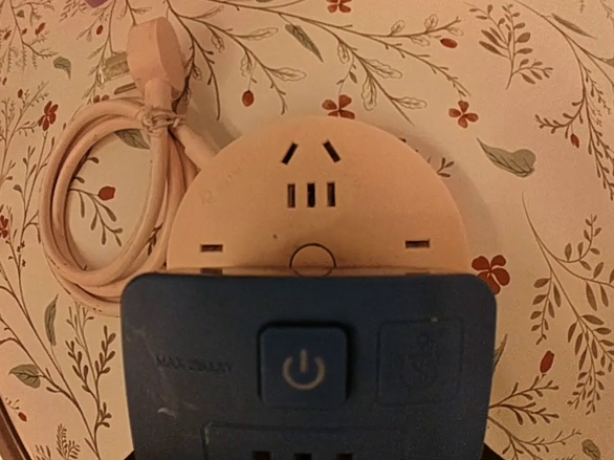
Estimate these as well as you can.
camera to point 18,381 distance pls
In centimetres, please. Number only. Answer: 15.7
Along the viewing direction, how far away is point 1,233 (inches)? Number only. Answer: 6.7
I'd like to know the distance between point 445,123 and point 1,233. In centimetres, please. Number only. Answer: 26.0
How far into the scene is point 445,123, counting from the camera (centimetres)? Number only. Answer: 14.0
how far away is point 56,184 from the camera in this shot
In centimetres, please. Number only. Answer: 16.0
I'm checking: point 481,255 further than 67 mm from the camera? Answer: yes
